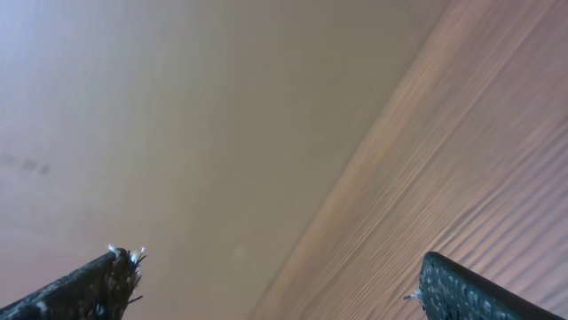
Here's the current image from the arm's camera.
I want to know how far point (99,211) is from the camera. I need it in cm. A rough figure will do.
~57cm
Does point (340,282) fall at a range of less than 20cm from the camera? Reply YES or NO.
NO
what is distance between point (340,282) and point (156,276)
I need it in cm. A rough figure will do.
~46cm
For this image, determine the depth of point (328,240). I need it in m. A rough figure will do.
~0.50m
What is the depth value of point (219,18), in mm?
~421mm
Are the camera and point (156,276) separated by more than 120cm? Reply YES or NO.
NO
